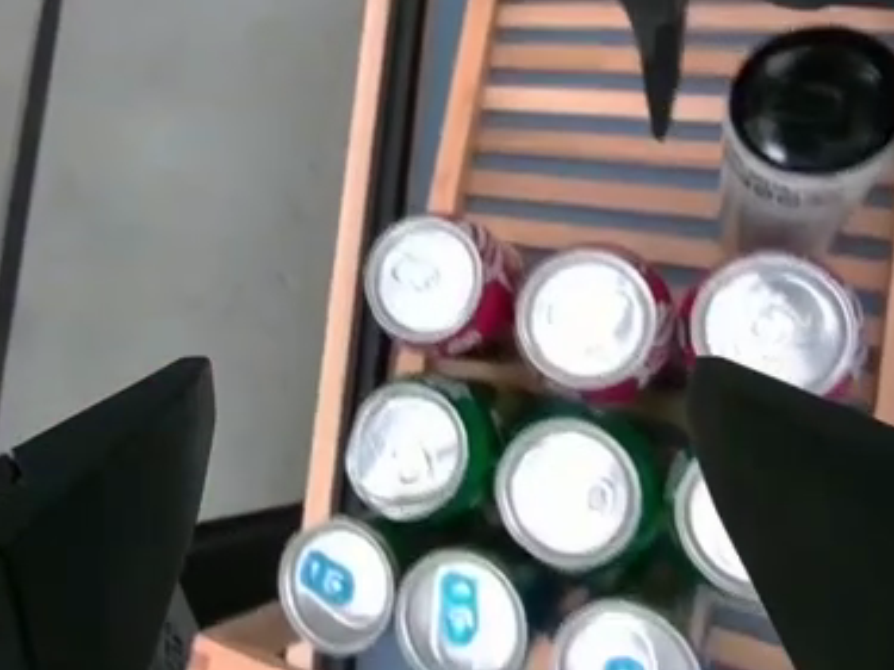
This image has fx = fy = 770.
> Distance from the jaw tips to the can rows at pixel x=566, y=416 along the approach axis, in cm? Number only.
16.7
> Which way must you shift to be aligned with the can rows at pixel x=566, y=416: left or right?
right
